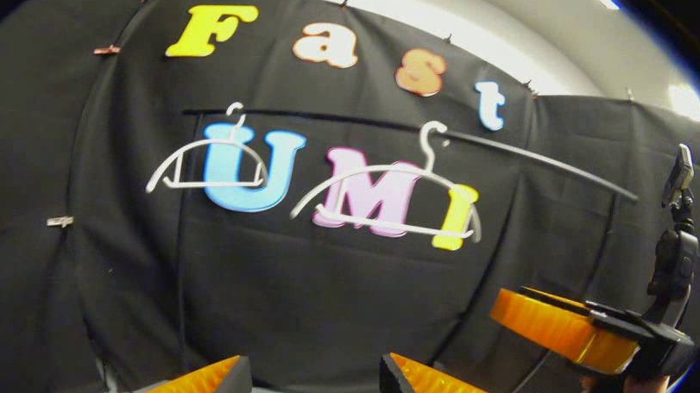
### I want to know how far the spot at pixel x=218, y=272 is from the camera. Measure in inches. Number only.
32.5

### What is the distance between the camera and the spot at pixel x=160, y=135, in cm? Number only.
74.3

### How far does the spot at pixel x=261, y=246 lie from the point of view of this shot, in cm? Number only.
86.0

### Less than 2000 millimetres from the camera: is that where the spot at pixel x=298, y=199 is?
yes

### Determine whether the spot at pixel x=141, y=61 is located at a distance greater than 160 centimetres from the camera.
no

